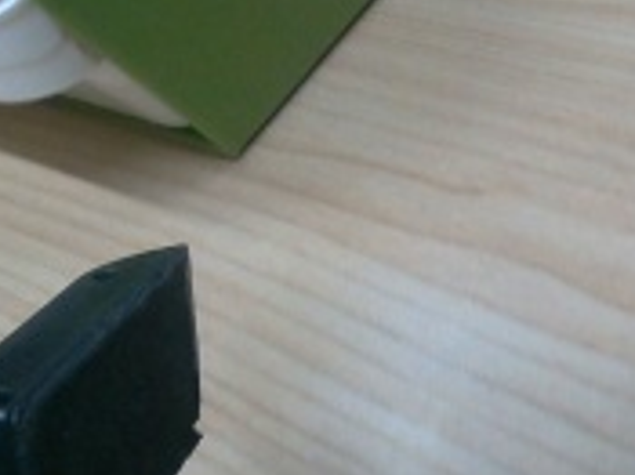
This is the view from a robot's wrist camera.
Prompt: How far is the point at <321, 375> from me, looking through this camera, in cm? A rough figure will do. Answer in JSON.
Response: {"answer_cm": 16}

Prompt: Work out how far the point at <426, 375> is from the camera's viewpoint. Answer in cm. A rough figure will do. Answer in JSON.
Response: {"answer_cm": 15}

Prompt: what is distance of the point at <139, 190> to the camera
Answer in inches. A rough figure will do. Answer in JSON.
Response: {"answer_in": 8}

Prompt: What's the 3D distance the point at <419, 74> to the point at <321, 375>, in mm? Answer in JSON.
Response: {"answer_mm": 95}

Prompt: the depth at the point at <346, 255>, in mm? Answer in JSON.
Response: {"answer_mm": 177}

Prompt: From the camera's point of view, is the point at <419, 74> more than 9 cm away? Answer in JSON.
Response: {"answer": true}

